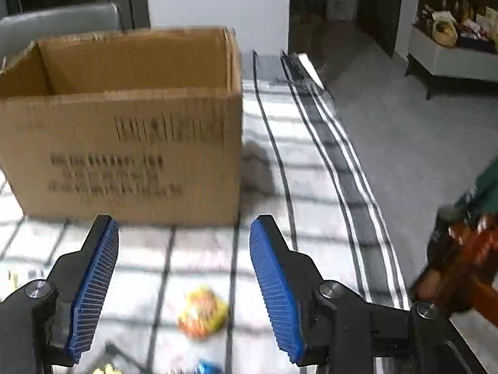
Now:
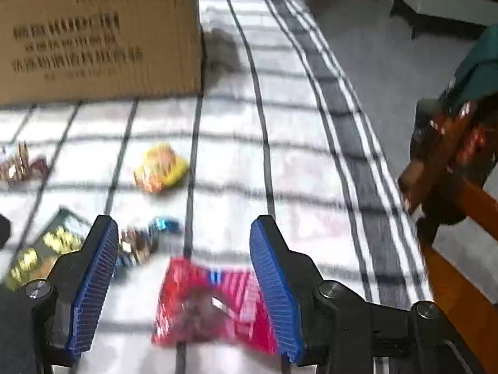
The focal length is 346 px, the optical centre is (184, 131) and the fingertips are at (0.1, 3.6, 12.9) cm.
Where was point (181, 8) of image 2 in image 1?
[228, 155]
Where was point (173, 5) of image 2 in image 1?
[220, 152]
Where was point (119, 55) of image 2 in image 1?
[160, 190]
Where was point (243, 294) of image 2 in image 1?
out of view
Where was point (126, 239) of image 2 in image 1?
out of view
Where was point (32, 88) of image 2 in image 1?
[67, 206]
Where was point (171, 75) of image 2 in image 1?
[211, 209]
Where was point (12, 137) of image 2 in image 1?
[48, 256]
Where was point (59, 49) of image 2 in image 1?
[98, 179]
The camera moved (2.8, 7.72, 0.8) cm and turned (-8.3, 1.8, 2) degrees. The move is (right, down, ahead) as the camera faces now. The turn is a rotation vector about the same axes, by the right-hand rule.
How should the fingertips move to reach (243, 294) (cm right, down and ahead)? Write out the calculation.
Same point in image 1: out of view, so can't triangulate
Depth: about 15.9 cm
Right of the camera: about 3.0 cm
Down from the camera: about 8.3 cm
From the fingertips = (right, down, depth) - fingertips = (3.0, 8.3, 15.9) - (0.1, 3.6, 12.9) = (2.9, 4.7, 3.0) cm
If I closed now, would that point be between the fingertips? no
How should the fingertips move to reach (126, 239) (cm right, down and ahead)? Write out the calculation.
Same point in image 1: out of view, so can't triangulate
Depth: about 21.0 cm
Right of the camera: about -3.7 cm
Down from the camera: about 6.9 cm
From the fingertips = (right, down, depth) - fingertips = (-3.7, 6.9, 21.0) - (0.1, 3.6, 12.9) = (-3.8, 3.3, 8.1) cm
If I closed now, would that point be between the fingertips? no
